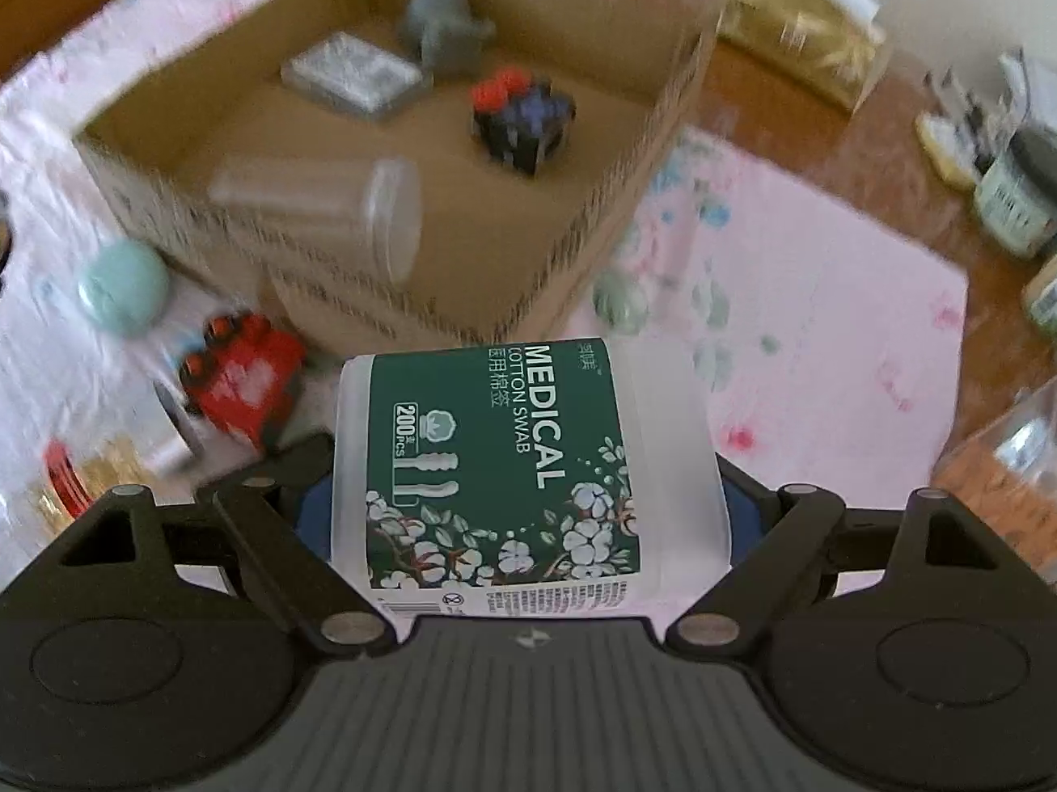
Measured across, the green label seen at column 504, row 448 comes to 4.9 cm.
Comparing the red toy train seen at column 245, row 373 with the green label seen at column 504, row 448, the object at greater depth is the red toy train.
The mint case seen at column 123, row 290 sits 24.9 cm from the camera.
